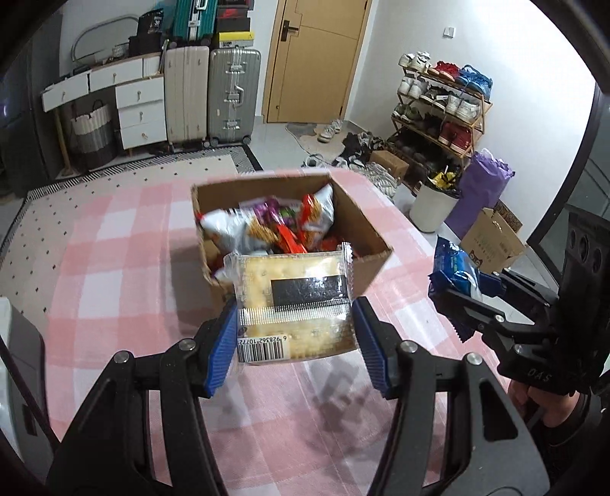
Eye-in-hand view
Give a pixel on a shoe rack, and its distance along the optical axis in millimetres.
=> <442, 110>, 1171 mm
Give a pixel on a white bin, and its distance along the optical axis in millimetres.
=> <433, 208>, 1186 mm
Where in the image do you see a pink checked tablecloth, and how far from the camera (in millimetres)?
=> <114, 267>, 285 mm
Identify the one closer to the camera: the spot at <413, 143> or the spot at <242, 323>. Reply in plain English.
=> In the comparison between the spot at <413, 143> and the spot at <242, 323>, the closer to the camera is the spot at <242, 323>.
